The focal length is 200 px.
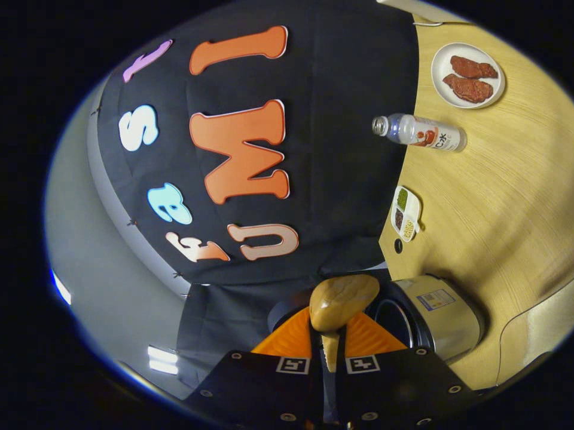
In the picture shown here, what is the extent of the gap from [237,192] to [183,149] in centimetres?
27.2

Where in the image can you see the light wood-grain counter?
[515, 197]

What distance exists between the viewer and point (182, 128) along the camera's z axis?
50.7 cm

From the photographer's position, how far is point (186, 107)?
45.6 cm

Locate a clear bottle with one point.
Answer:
(419, 132)

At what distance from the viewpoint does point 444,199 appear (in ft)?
1.097

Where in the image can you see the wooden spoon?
(340, 301)

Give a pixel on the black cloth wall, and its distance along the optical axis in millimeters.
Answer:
(329, 149), 557 millimeters

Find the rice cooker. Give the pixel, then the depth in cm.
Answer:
(437, 319), 16.4 cm

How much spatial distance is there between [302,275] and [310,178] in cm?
68.2

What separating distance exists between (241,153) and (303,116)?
227mm

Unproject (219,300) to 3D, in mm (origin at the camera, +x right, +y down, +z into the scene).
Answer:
(-480, 626, 1116)

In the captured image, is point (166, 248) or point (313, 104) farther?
point (166, 248)

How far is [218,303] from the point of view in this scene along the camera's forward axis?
3.612 feet

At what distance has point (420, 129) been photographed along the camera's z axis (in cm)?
23.0

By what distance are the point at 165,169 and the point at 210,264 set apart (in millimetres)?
613

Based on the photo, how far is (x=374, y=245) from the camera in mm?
889

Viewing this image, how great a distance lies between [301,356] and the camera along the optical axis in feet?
0.219

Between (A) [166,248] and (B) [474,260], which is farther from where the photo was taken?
(A) [166,248]

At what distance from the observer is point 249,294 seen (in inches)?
44.05

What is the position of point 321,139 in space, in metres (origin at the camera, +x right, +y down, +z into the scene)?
(0.094, -0.259, 0.533)

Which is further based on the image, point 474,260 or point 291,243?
point 291,243

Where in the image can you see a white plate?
[442, 83]
